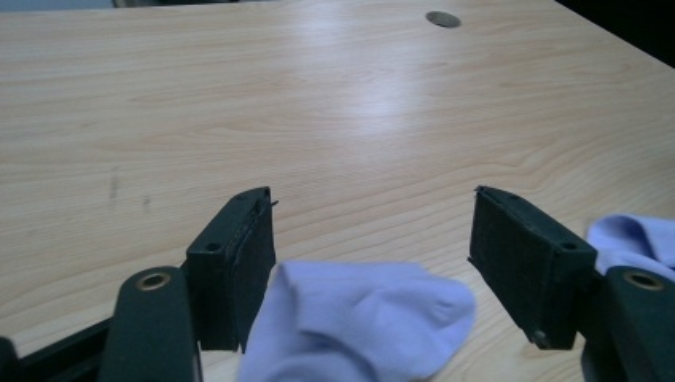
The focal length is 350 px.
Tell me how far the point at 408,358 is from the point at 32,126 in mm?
307

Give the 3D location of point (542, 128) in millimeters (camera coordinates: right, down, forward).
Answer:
(197, -59, 327)

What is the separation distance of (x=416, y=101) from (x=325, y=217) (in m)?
0.168

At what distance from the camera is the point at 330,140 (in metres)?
0.282

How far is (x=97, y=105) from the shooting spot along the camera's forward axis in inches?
10.98

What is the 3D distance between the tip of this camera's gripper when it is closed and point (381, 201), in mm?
136

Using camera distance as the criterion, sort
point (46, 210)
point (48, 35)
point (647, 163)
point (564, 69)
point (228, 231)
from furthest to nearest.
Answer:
point (564, 69), point (48, 35), point (647, 163), point (46, 210), point (228, 231)

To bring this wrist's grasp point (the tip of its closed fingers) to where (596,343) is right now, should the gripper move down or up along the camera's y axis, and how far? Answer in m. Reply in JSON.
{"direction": "down", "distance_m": 0.022}

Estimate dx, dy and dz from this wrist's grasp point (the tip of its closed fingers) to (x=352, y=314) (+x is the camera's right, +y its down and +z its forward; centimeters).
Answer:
(-0.2, 5.4, 5.7)

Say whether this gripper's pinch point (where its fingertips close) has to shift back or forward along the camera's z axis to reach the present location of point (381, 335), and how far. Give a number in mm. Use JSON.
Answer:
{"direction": "forward", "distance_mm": 63}

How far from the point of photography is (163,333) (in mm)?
53

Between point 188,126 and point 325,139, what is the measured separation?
11.0 centimetres

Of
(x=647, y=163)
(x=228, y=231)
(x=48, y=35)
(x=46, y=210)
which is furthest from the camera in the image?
(x=48, y=35)

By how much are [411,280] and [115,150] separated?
0.226 m

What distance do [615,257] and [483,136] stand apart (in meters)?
0.135

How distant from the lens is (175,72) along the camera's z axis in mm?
320

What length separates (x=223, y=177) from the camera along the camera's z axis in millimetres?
245

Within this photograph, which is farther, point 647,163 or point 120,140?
point 647,163

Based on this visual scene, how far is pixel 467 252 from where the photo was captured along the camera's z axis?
0.739ft

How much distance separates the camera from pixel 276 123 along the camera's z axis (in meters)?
0.289

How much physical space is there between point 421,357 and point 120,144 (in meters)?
0.250

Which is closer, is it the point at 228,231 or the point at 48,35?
the point at 228,231

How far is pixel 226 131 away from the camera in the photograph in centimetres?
27.6

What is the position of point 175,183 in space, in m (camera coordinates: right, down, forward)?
(-0.110, -0.004, 0.237)

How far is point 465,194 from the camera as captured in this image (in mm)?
260

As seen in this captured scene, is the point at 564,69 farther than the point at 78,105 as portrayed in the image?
Yes

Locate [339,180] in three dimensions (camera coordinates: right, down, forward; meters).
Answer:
(0.003, -0.007, 0.255)
